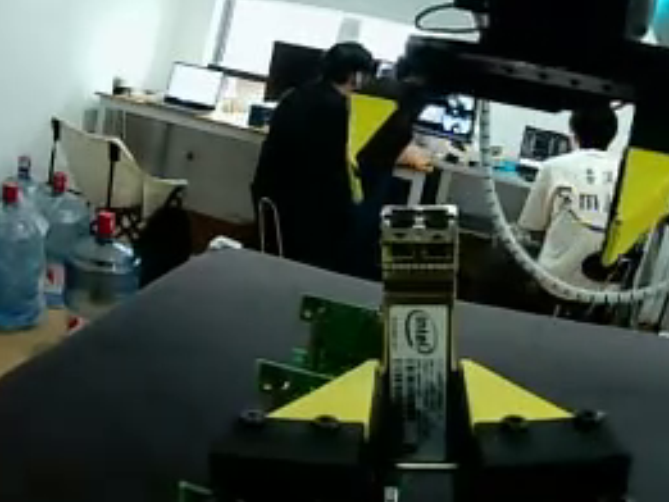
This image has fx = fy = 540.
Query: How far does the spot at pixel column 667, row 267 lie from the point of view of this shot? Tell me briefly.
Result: Depth: 2.25 m.
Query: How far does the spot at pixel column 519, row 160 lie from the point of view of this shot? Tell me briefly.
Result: Depth: 2.76 m.
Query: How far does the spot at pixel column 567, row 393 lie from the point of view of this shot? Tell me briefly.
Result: Depth: 0.50 m.
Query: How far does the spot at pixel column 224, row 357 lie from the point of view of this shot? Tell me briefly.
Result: Depth: 0.48 m.
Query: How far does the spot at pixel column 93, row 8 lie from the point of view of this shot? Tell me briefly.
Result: Depth: 2.30 m.
